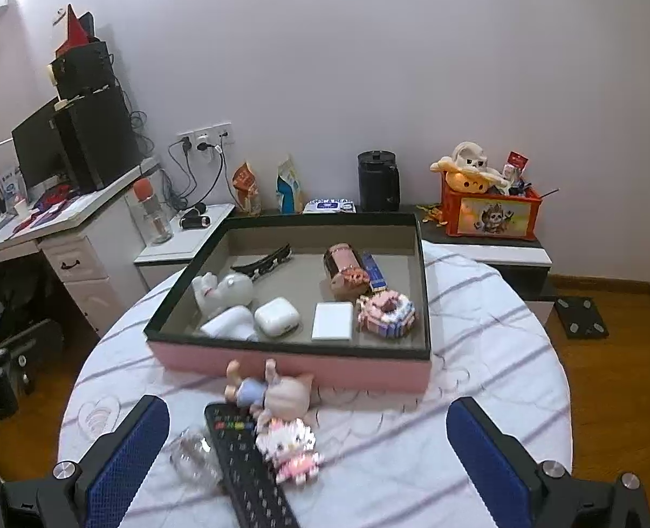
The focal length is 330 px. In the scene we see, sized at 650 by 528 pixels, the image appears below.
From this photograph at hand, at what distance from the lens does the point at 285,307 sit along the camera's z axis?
356mm

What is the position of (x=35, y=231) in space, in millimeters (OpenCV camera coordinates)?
(-1051, -164, 874)

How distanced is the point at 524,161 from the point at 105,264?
152.0 cm

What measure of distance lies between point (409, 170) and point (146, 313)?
104.6cm

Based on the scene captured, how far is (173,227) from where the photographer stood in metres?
1.257

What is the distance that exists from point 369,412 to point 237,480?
0.127 metres

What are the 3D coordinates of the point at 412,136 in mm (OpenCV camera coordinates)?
(315, -466, 1113)

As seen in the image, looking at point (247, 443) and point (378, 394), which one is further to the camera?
point (378, 394)

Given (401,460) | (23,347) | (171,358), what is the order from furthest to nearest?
(171,358)
(401,460)
(23,347)

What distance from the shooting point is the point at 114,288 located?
1012 millimetres

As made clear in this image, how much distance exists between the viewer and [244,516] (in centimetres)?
18.0

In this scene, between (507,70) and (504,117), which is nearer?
(507,70)

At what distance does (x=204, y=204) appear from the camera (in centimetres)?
137.6

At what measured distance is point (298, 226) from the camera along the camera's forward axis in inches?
18.43

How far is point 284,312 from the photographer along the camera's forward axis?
351 mm

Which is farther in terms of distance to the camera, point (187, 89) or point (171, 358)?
point (187, 89)

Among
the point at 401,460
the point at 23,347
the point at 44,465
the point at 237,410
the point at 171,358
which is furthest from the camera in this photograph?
the point at 44,465

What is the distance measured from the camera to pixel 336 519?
190 mm

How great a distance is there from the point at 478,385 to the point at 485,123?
1.075 meters

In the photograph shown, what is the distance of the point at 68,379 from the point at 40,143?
1.178 m

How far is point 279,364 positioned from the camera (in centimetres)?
28.3

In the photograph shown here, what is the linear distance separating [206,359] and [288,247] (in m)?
0.210

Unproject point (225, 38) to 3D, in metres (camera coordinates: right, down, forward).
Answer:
(-0.339, -0.833, 0.967)
